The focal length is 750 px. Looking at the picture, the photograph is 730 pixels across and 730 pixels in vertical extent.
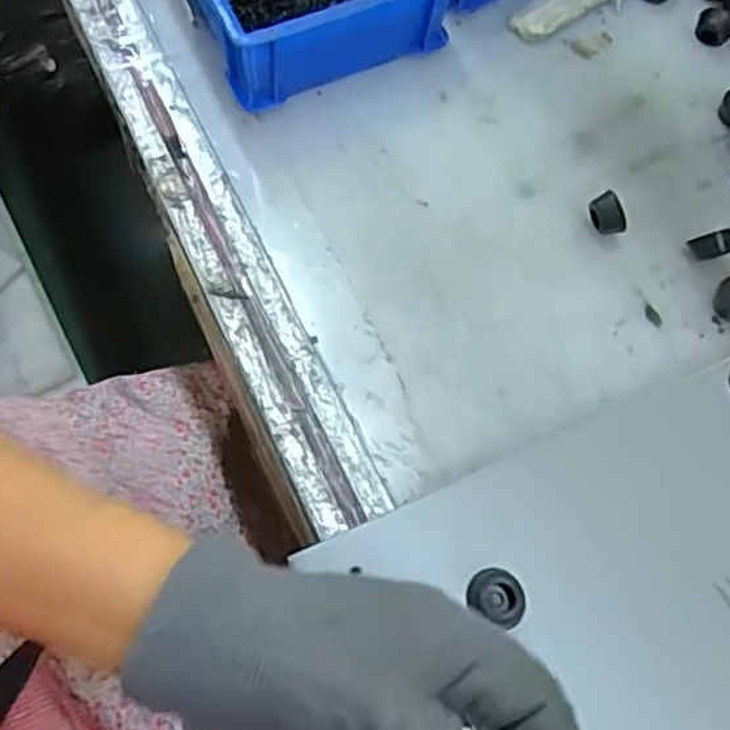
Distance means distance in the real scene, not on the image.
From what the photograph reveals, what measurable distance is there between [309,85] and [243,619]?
330 mm

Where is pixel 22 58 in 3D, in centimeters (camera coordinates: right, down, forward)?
(-58.7, -52.7, 121.1)

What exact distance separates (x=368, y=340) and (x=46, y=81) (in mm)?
1080

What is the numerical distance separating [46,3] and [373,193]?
1035 mm

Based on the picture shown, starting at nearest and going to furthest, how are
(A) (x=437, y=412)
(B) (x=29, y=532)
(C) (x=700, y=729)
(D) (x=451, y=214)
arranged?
(B) (x=29, y=532) < (C) (x=700, y=729) < (A) (x=437, y=412) < (D) (x=451, y=214)

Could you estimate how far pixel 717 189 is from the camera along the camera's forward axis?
0.449 m

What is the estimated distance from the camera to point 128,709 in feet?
1.316

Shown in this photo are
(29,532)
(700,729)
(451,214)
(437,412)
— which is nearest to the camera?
(29,532)

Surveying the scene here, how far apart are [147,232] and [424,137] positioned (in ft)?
3.372

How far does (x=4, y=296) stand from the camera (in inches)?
40.19

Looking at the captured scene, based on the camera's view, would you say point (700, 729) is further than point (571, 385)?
No

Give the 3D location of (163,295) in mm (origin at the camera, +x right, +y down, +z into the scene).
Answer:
(-396, -138, 1445)

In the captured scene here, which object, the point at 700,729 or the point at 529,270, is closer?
the point at 700,729

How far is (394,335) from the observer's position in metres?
0.400

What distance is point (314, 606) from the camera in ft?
0.781

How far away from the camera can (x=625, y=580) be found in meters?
0.353

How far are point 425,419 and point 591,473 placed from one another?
3.20 inches

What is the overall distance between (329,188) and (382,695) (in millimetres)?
278

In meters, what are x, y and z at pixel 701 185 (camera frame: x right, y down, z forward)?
(0.197, -0.107, 0.451)

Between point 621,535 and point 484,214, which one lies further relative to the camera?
point 484,214

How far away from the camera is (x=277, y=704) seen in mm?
235

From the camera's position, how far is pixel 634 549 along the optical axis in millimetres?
357

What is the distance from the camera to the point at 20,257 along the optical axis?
1038 millimetres
